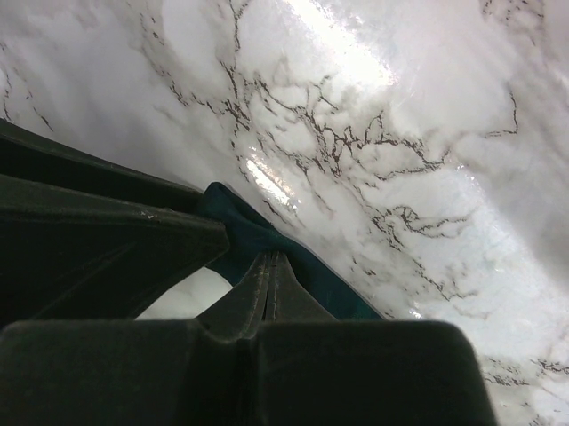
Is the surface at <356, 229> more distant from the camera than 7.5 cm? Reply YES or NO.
YES

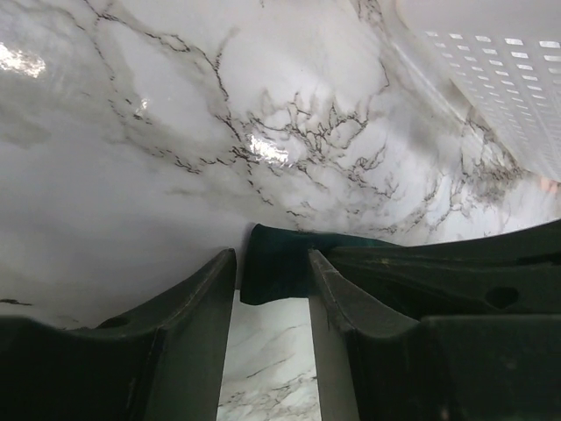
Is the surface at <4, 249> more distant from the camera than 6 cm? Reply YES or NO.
YES

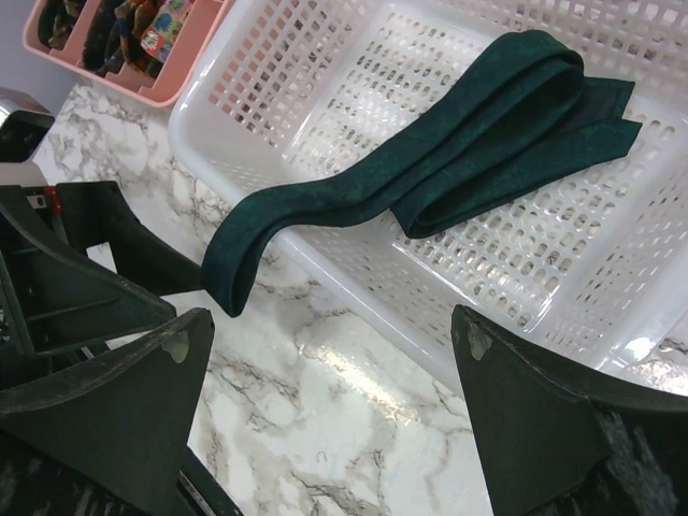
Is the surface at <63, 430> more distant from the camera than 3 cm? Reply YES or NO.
YES

